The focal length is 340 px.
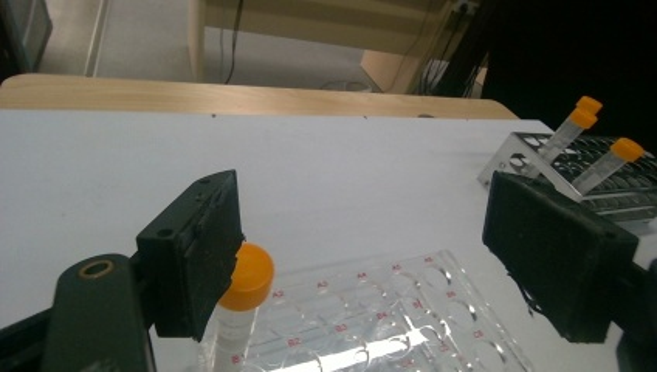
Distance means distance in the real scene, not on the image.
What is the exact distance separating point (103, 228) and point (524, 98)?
4.793 feet

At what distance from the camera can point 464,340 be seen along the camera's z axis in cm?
17.5

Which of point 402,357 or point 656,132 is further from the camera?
point 656,132

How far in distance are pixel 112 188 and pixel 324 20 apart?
1454 mm

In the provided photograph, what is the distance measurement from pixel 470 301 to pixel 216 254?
16.4 cm

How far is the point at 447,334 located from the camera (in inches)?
6.87

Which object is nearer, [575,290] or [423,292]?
[575,290]

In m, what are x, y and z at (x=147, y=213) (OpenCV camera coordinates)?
(-0.138, 0.021, 0.258)

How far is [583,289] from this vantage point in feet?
0.228

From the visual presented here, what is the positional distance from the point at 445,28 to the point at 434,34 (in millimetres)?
60

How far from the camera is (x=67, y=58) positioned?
153.9cm

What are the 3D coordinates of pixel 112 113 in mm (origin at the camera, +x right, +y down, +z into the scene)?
(-211, -71, 328)

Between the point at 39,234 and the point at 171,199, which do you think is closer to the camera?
the point at 39,234

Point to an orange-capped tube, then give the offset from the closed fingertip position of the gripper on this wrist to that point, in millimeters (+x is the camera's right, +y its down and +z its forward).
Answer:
(247,279), offset (-35, 22, -8)

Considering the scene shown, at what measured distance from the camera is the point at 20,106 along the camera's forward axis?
13.02 inches

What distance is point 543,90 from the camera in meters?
1.223

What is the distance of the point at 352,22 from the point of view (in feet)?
5.069

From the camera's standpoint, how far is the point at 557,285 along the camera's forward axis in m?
0.076
